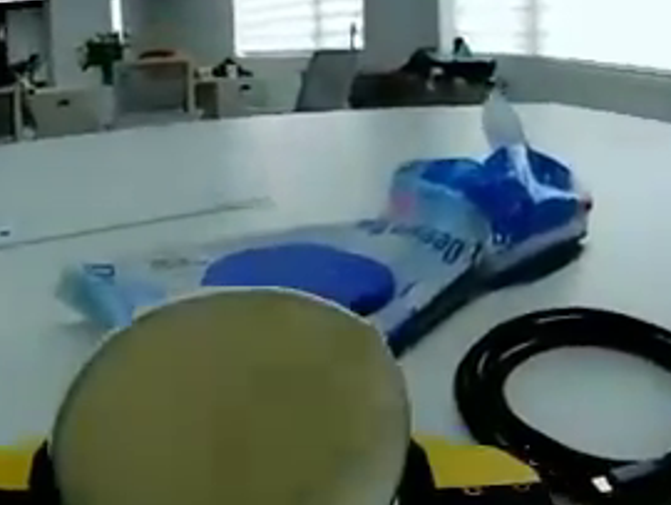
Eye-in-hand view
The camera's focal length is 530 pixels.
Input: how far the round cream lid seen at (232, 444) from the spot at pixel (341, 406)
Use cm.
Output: Approximately 2.3 cm.
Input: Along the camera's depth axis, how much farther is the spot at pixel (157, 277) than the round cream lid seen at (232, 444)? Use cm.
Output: Just about 16.3 cm.
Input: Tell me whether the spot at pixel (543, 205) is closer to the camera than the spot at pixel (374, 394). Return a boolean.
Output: False
